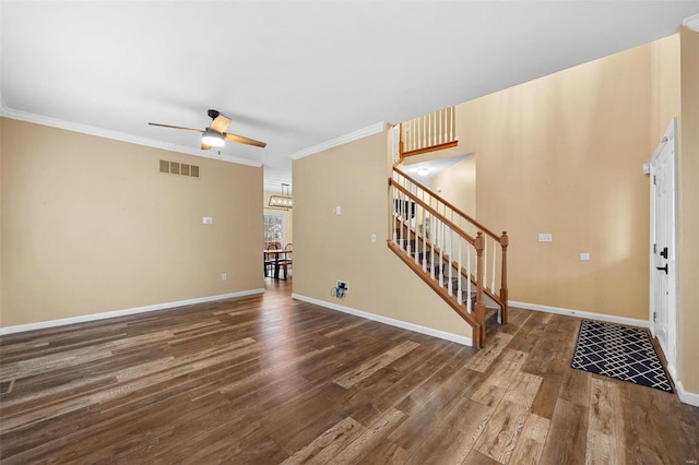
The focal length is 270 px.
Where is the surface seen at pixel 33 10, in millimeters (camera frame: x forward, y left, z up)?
(1844, 2135, 1501)

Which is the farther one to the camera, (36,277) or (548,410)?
(36,277)

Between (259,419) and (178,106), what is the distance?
11.1 ft

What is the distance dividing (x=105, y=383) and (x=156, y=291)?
8.11 ft

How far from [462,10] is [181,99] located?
2905 mm

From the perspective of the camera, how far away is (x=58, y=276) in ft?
12.1

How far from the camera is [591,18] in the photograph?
74.4 inches

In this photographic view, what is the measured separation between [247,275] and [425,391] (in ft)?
14.4

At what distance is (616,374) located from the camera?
7.89 feet

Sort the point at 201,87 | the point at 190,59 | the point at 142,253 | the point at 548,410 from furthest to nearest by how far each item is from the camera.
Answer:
the point at 142,253 > the point at 201,87 > the point at 190,59 > the point at 548,410

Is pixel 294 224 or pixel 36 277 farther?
pixel 294 224

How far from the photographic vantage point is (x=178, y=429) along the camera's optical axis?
1769 millimetres

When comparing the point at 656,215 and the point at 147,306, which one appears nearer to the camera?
the point at 656,215

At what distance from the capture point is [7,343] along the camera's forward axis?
10.2 feet

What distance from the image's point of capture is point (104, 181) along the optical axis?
160 inches

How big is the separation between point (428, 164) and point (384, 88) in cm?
308

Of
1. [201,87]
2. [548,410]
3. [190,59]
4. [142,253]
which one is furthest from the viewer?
[142,253]

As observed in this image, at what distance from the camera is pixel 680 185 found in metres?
2.05

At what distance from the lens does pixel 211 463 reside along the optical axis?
4.93 feet

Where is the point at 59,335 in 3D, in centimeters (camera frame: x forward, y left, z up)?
(336, 357, -127)

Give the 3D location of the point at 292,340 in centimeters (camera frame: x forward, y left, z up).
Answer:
(323, 68, -127)

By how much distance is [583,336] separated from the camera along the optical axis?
330cm

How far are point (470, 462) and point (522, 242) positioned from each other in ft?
12.8
